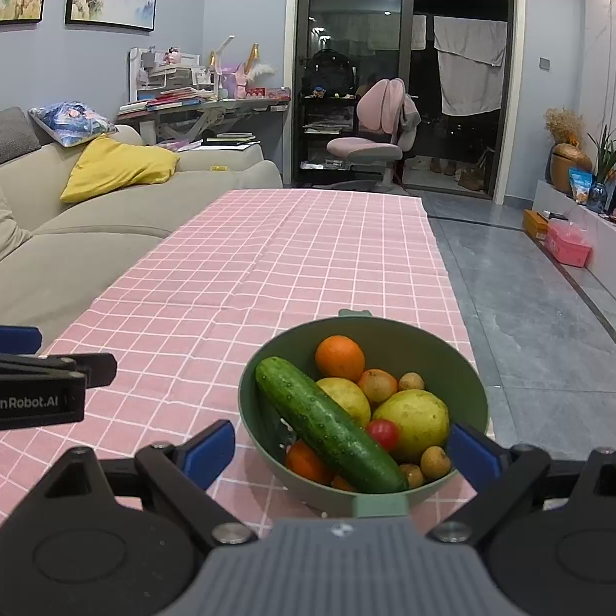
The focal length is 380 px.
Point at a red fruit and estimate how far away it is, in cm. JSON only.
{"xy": [382, 432], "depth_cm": 27.6}
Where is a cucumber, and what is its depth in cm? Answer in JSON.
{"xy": [343, 445], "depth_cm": 24.5}
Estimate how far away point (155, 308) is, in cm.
51.7
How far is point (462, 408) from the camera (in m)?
0.307
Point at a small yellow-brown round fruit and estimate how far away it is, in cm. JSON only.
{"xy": [435, 463], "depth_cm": 27.7}
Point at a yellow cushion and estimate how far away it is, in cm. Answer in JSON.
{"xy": [110, 165], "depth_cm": 112.2}
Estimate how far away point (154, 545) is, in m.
0.049
